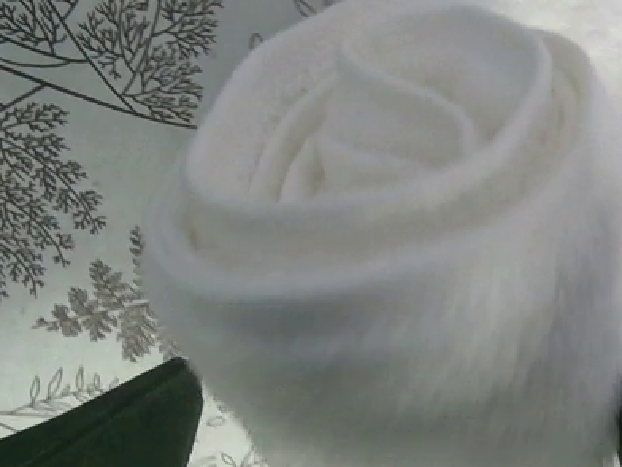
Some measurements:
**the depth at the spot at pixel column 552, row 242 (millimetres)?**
roughly 119 mm

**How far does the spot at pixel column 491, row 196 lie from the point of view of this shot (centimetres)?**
roughly 11.9 cm

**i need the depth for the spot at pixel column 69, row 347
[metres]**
roughly 0.178 m

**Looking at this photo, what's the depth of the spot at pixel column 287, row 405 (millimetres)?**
roughly 124 mm

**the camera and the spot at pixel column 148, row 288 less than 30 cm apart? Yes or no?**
yes

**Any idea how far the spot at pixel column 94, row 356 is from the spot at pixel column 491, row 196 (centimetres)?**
roughly 11.3 cm

